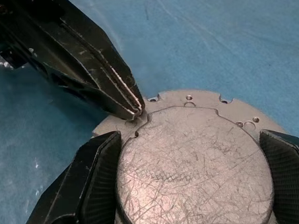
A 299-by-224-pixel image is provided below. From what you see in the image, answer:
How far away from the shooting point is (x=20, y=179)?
136 mm

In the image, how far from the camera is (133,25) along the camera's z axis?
214 millimetres

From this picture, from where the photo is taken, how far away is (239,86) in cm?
17.3

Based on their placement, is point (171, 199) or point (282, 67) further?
point (282, 67)

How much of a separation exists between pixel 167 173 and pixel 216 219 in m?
0.021

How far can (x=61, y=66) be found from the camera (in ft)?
0.351

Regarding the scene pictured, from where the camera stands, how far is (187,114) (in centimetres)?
10.3

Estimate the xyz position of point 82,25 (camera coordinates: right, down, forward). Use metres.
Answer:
(-0.029, -0.038, 0.116)

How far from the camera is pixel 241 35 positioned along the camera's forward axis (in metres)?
0.205

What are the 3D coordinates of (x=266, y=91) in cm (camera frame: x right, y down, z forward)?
(7.8, -1.3, 17.0)

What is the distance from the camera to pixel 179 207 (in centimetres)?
7.9

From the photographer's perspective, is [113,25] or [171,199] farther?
[113,25]

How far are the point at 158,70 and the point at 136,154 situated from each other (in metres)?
0.101

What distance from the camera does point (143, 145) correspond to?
9.5cm

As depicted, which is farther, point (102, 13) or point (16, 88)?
point (102, 13)

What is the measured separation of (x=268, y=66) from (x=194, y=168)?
0.427ft

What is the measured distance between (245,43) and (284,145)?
0.138 meters
